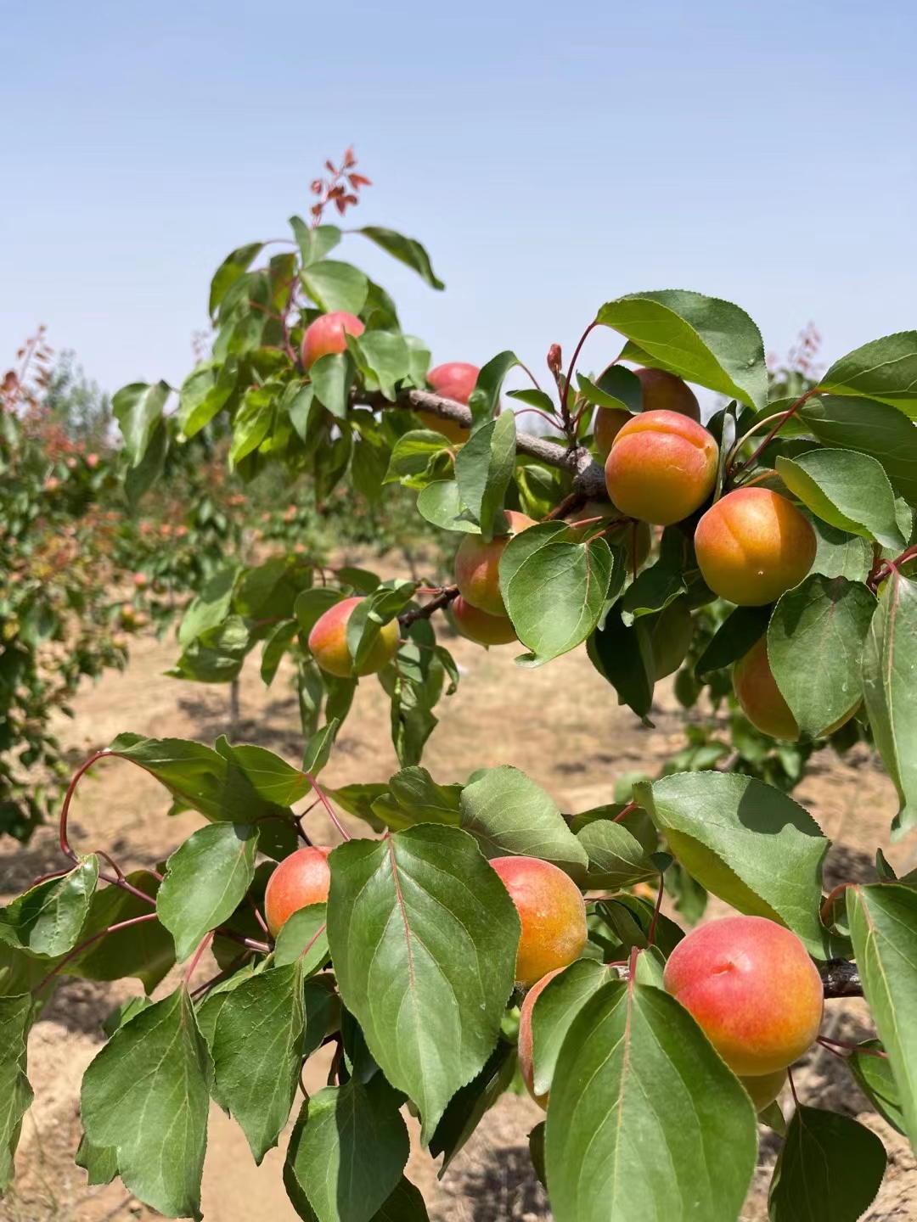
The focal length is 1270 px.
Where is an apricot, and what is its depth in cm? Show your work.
Position in the image: (749, 991)
Opposite edges: (697, 927), (800, 1055)
Size in pixels = sqrt((800 - 697)^2 + (1055 - 927)^2) = 164 px
Real size: about 4.7 cm
Depth = focal length * real size / size in pixels = 1270 * 4.7 / 164 = 36.4 cm
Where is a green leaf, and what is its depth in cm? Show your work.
Position in the image: (423, 957)
Opposite edges: (408, 830), (428, 1140)
Size in pixels = sqrt((428 - 408)^2 + (1140 - 830)^2) = 311 px
Real size: about 9.4 cm
Depth = focal length * real size / size in pixels = 1270 * 9.4 / 311 = 38.4 cm
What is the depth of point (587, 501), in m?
0.53
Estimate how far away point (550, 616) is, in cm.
44.9
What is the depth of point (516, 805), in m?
0.44
